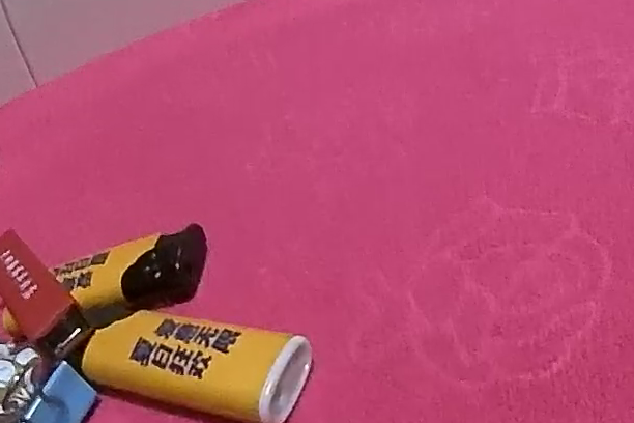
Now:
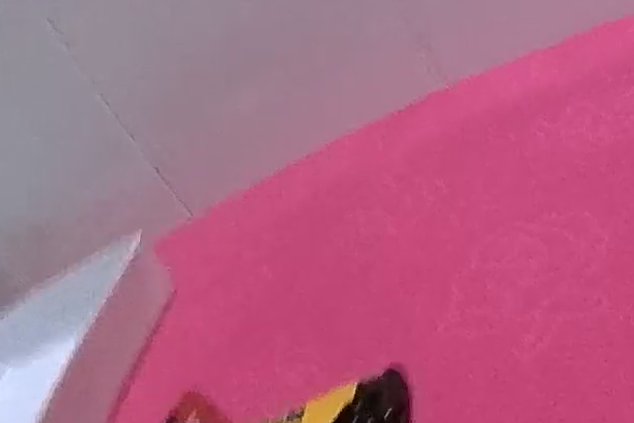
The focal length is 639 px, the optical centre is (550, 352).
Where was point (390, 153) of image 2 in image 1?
[228, 29]
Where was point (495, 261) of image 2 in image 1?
[310, 120]
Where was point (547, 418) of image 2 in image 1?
[337, 241]
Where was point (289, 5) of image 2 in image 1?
out of view
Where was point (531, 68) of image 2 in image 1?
out of view
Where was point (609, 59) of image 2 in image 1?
out of view
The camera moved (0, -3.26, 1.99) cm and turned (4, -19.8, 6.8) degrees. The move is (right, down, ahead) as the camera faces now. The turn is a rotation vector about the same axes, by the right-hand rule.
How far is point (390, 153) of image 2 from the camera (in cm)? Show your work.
Match in image 1: (228, 29)
Lens distortion: too large to triangulate
Depth by eye ≈ 31.9 cm
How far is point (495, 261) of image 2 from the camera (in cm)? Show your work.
Match in image 1: (310, 120)
Lens distortion: too large to triangulate
Depth by eye ≈ 22.0 cm
